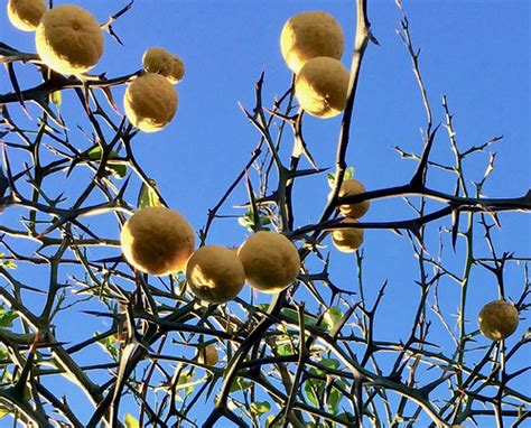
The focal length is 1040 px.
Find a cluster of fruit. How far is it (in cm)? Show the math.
Position in the image: (207, 262)
Edge pixels: (120, 238), (297, 273)
Size in the image = sqrt((297 - 120)**2 + (273 - 238)**2) = 180 px
Physical size ~ 10.9 cm
Depth = focal length * physical size / size in the image = 1040 * 10.9 / 180 = 63.0 cm
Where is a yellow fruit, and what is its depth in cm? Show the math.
Position in the image: (157, 241)
Edge pixels: (121, 234), (193, 247)
Size in the image = sqrt((193 - 121)**2 + (247 - 234)**2) = 73 px
Physical size ~ 4.4 cm
Depth = focal length * physical size / size in the image = 1040 * 4.4 / 73 = 62.7 cm
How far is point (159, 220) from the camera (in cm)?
62.1
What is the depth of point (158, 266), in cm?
62.8
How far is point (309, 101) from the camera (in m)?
0.670
